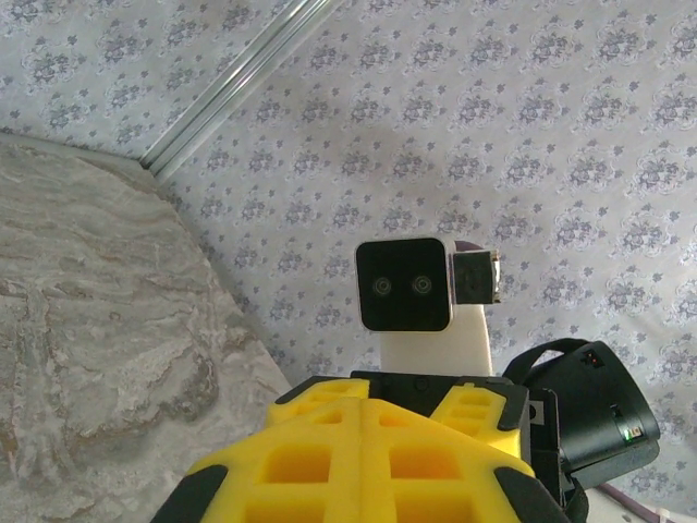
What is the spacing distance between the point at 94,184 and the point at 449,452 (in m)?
0.675

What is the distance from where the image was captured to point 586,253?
647mm

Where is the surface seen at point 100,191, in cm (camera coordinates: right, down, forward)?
(-35.5, -10.2, 61.2)

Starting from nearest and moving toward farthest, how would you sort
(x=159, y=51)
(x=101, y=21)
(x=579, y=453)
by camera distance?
(x=579, y=453) < (x=101, y=21) < (x=159, y=51)

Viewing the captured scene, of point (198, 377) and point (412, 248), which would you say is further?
point (198, 377)

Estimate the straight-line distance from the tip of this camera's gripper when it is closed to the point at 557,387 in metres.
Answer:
0.154

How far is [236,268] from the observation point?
0.774 m

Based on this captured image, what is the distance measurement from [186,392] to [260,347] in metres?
0.192

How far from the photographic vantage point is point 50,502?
335 mm

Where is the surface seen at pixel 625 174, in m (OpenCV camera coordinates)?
(0.415, -0.129, 0.628)

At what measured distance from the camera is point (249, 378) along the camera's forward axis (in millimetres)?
629

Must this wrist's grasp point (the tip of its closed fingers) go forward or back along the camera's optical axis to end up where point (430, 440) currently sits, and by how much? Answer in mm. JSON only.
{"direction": "back", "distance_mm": 22}

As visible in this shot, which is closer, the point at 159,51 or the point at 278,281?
the point at 159,51

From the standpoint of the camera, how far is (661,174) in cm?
61.6

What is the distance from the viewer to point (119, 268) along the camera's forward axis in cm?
55.0

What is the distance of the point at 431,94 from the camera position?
0.694 m

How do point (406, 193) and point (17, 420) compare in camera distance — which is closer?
point (17, 420)

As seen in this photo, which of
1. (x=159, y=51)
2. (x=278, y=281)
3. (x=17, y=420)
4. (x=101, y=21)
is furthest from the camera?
(x=278, y=281)

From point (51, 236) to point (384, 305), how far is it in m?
0.484

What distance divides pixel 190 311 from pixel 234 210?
0.227 metres

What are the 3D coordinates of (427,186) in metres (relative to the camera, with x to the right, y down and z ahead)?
(0.132, -0.121, 0.694)

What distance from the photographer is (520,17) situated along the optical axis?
2.154 ft

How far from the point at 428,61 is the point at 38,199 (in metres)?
0.593

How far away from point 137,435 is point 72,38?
1.536ft

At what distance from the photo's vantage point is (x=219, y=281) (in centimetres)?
71.8

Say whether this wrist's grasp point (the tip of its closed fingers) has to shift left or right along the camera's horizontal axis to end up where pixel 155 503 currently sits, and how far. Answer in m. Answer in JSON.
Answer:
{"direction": "left", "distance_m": 0.183}

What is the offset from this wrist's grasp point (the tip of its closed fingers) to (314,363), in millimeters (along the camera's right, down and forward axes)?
(-58, 142, 651)
